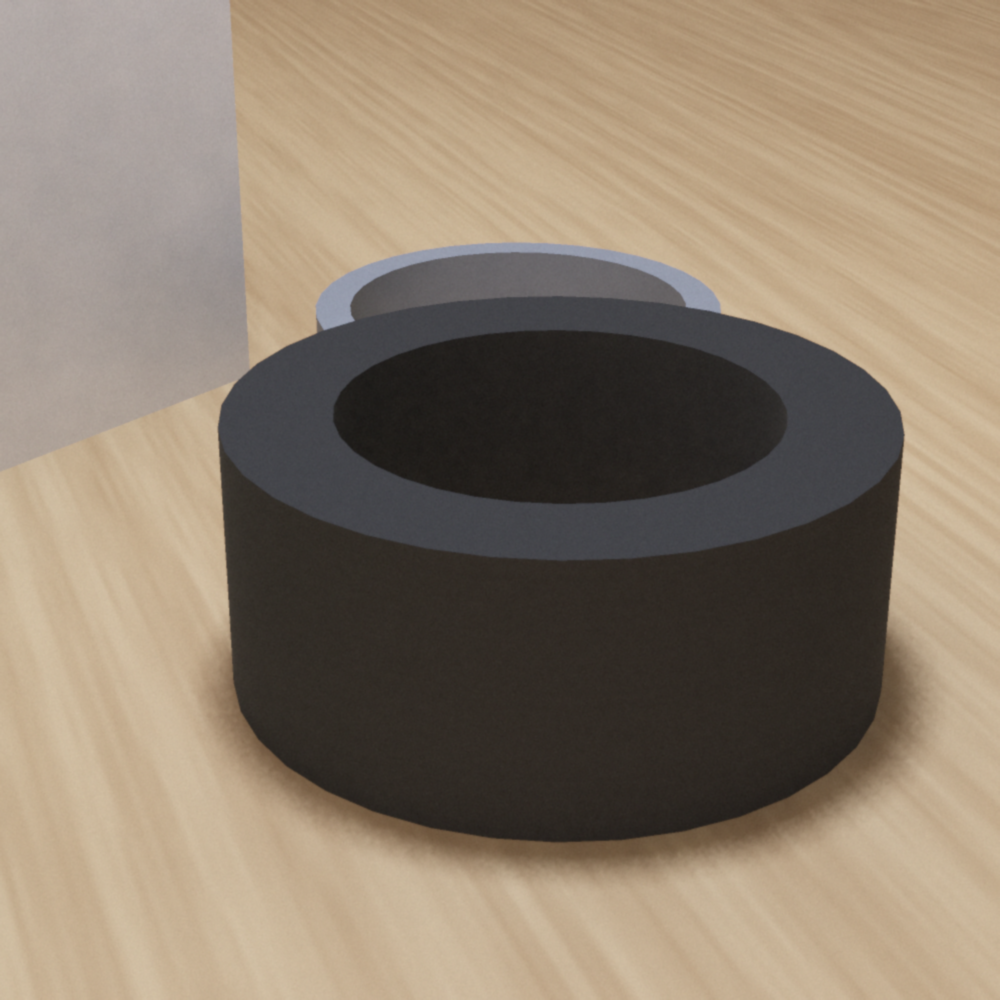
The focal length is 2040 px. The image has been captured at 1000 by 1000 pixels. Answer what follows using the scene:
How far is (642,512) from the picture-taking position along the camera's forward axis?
0.30 meters

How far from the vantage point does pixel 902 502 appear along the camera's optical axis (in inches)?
16.59

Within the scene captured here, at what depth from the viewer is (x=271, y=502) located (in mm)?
310

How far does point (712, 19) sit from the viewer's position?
85.9 cm

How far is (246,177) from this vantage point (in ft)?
2.10

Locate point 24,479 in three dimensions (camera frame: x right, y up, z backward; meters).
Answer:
(-0.101, 0.004, -0.431)

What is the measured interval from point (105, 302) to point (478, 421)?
0.11 m

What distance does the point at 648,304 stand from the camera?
0.39 meters

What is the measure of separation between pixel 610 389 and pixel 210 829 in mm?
117

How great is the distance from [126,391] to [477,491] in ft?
0.36

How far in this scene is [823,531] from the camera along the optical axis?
0.30 metres

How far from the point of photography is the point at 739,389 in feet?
1.18

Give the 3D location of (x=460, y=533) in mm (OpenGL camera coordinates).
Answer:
(-6, -5, -298)

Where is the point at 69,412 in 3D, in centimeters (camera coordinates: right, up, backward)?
(-9.4, 1.9, -44.6)

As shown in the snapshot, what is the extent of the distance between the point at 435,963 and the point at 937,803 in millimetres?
87

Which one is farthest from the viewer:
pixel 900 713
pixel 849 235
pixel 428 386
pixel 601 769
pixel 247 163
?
pixel 247 163

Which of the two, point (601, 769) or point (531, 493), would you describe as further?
point (531, 493)

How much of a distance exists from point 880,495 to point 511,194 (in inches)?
12.83

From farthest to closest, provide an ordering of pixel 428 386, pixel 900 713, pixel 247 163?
pixel 247 163, pixel 428 386, pixel 900 713

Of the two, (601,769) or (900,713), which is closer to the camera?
(601,769)

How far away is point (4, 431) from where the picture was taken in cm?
43.3

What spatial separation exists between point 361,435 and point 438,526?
6.4 cm

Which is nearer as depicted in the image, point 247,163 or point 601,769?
point 601,769
